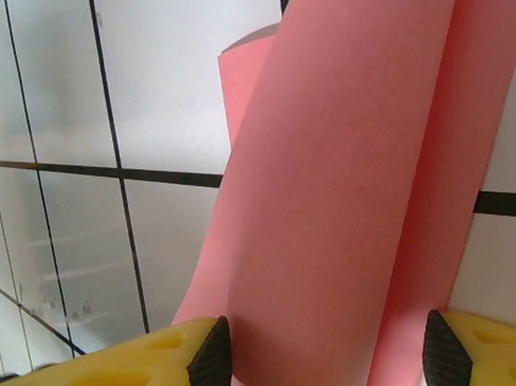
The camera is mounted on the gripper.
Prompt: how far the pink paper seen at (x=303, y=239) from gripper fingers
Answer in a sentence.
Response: The Euclidean distance from the gripper fingertips to the pink paper seen at (x=303, y=239) is 2.2 cm.

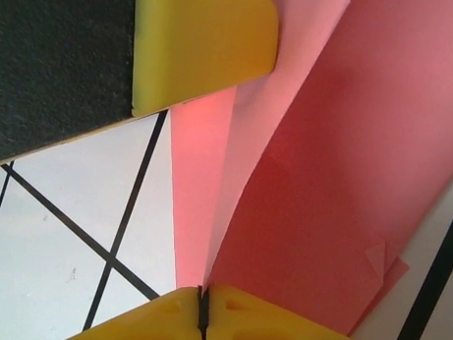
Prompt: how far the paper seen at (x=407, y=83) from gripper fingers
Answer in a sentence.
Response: The Euclidean distance from the gripper fingertips to the paper seen at (x=407, y=83) is 7.4 cm.

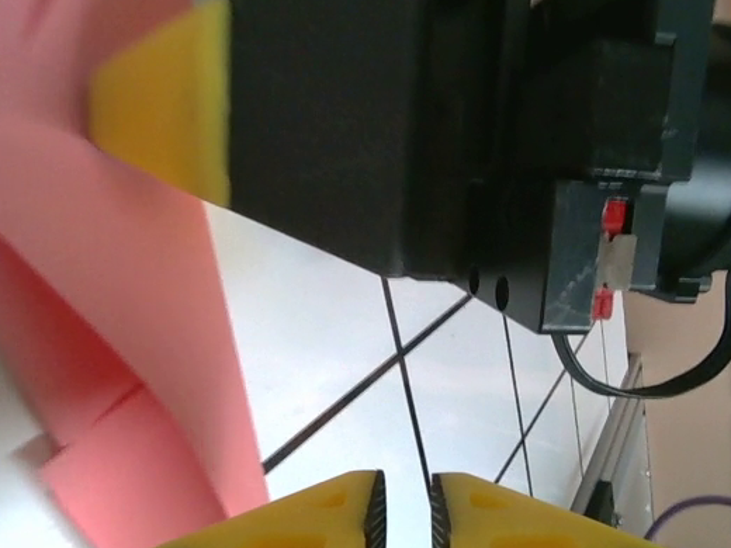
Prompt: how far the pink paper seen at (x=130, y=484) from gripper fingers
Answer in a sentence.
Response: The Euclidean distance from the gripper fingertips to the pink paper seen at (x=130, y=484) is 6.6 cm.

